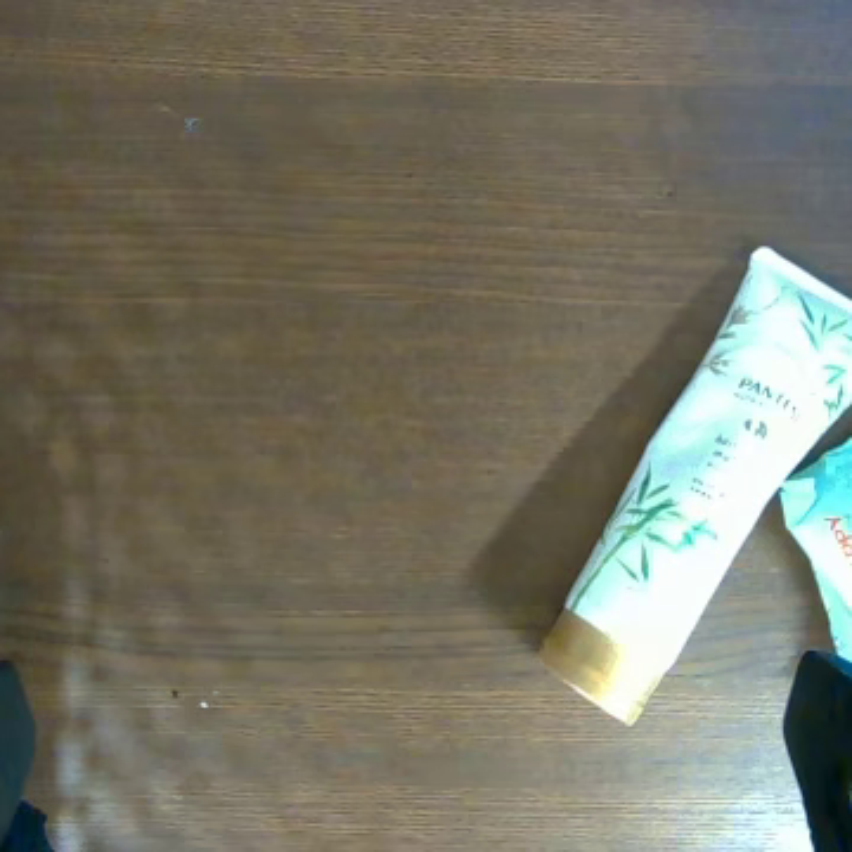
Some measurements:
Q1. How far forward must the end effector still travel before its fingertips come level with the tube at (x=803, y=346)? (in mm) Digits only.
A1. 243

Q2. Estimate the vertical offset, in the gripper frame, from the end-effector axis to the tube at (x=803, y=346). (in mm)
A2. down by 42

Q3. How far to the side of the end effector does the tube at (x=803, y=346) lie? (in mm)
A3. right by 169

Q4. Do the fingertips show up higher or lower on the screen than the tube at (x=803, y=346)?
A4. lower

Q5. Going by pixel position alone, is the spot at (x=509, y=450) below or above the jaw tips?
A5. above

